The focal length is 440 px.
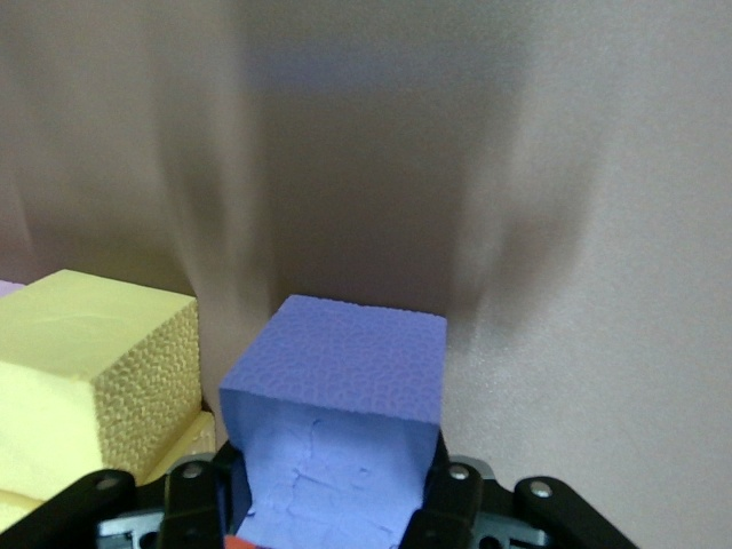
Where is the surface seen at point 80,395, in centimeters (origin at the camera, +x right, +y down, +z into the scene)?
(-8.6, 3.5, 13.1)

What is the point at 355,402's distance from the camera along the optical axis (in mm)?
116

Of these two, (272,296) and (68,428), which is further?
(272,296)

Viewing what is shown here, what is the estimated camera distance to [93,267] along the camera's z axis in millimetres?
186

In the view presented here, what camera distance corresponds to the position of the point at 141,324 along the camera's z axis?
0.523ft

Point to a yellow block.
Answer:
[92, 378]

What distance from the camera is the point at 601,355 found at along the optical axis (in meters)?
0.155

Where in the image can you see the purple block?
[337, 400]

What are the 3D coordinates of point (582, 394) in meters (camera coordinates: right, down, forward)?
(0.078, 0.042, 0.161)

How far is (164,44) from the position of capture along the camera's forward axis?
0.474 ft

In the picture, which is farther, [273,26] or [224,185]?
[224,185]

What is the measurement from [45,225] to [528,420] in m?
0.211

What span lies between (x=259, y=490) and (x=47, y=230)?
141mm

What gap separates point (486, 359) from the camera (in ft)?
0.538

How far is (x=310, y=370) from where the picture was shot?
0.127 m

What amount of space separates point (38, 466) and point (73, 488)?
0.196 ft

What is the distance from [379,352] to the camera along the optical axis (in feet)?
0.447

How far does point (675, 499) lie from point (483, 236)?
13.0cm

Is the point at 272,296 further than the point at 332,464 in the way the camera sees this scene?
Yes
